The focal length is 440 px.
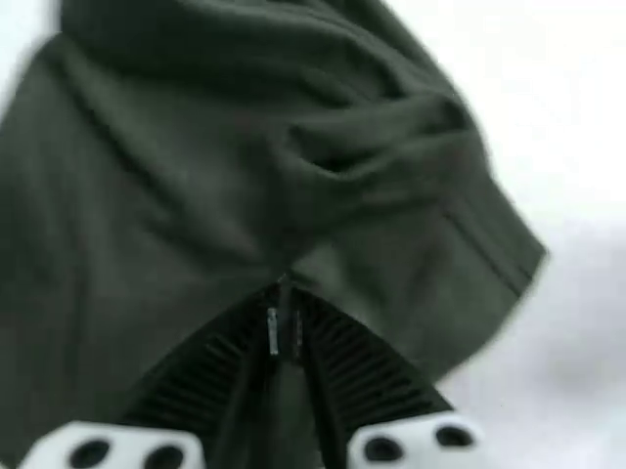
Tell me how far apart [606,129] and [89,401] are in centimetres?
19.3

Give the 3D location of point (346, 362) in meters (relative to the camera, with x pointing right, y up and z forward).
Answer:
(0.007, -0.028, 0.096)

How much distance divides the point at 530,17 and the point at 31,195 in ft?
0.558

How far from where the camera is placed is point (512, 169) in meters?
0.148

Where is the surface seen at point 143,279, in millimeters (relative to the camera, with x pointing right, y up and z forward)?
(-55, -15, 145)

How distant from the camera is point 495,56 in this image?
14.4 centimetres

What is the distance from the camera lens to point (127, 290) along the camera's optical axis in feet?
0.475

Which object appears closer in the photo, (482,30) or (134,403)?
(134,403)

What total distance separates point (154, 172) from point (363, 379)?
9.5cm

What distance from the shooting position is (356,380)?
0.299 ft

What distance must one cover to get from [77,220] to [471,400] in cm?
14.9

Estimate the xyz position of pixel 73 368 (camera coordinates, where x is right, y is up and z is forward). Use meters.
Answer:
(-0.079, -0.045, 0.146)

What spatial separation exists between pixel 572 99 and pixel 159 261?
14.6 cm

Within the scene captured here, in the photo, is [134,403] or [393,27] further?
[393,27]

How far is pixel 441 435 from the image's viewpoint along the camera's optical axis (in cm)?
7.8

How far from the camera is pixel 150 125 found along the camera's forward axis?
5.69 inches

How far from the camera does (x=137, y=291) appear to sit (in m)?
0.145

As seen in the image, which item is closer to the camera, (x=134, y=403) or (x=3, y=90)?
(x=134, y=403)

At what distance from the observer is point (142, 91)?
0.474 feet

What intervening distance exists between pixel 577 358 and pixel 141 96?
174mm

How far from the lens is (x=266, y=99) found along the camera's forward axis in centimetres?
14.5
